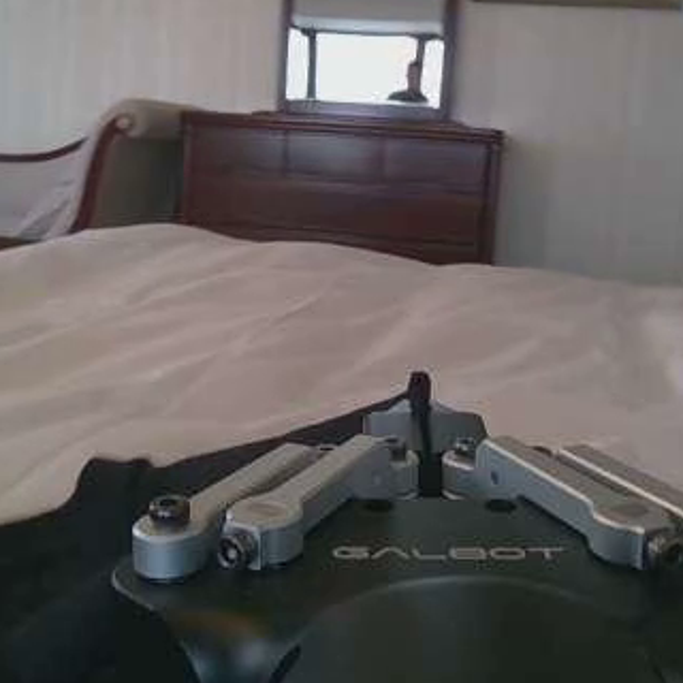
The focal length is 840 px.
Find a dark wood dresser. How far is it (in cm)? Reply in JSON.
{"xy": [395, 186], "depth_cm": 293.9}
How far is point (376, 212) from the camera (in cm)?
296.1
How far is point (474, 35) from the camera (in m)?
3.310
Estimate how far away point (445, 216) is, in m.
2.917
